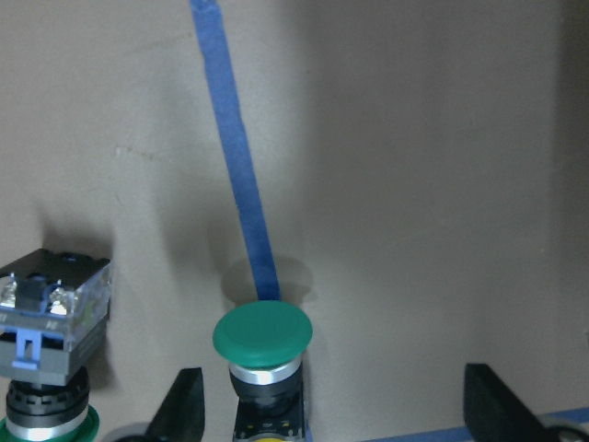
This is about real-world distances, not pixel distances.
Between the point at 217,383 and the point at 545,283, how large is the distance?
0.155m

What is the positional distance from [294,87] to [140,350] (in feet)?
0.441

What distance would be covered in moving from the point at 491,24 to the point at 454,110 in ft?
0.102

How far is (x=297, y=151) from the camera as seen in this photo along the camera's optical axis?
0.165 m

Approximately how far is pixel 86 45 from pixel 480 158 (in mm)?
152

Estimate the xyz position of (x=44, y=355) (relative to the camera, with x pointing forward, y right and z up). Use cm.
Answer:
(15.6, -9.2, -4.9)

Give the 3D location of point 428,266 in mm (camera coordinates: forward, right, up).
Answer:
(182, 56, -19)

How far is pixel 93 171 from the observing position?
16.6 cm

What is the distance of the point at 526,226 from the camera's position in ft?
0.580

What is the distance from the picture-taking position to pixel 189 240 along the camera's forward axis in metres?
0.177

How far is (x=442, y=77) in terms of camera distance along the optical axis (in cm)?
15.6

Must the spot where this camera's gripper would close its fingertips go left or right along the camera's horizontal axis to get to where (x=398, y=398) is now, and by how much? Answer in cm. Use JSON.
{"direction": "right", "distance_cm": 3.6}

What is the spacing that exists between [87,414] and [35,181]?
0.337 ft

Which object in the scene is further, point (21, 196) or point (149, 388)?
point (149, 388)

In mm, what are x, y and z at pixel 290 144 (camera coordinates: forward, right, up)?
(164, -3, 30)

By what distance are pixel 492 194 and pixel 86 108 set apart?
0.527 feet

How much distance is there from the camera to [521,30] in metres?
0.151

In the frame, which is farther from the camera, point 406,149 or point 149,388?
point 149,388

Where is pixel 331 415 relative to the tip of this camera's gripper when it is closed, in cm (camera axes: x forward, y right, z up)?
(4.8, 0.5, -3.7)

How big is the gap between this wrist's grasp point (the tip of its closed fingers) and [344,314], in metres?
0.035

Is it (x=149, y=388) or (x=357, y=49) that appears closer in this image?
(x=357, y=49)

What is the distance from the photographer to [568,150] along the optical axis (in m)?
0.166

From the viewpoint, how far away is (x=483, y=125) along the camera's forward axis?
0.533 ft

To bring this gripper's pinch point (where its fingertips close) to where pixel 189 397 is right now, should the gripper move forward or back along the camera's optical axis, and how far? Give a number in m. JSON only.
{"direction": "back", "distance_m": 0.031}

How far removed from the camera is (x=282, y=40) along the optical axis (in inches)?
5.96
